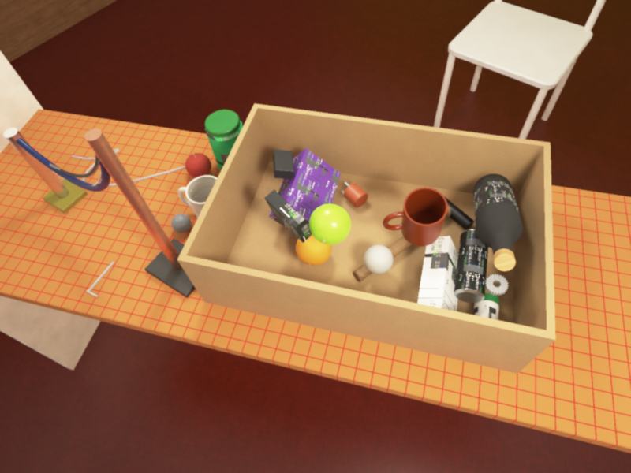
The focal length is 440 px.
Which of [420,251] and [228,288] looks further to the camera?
[420,251]

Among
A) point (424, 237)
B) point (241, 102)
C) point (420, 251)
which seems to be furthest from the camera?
point (241, 102)

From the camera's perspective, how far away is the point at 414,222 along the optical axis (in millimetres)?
749

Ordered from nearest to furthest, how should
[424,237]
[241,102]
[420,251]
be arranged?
[424,237], [420,251], [241,102]

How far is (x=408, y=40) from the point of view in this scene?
2.556 meters

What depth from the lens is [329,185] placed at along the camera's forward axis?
954mm

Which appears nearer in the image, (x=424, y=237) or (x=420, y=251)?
(x=424, y=237)

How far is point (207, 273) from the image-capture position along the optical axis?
2.497ft

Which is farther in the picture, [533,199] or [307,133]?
[307,133]

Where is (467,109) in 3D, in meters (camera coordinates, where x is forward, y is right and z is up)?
(2.214, 0.763, 0.640)

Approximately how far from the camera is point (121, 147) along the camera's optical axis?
1.148 meters

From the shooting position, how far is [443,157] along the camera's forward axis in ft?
3.031

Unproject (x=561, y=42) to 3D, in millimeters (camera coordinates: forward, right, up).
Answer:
(1728, 964, 763)

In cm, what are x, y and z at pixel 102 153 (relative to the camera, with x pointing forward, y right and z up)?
(62.8, -30.3, 11.9)

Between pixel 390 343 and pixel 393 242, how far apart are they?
22.3 cm

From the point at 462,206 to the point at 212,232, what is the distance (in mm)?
541

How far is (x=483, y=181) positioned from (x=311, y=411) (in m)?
0.970

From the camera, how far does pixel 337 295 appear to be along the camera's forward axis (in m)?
0.698

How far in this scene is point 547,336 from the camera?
63.6cm

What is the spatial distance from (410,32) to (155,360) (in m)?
2.241

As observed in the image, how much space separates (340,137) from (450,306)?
421mm

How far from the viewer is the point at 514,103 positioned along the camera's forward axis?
7.265ft

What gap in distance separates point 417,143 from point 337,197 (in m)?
0.215
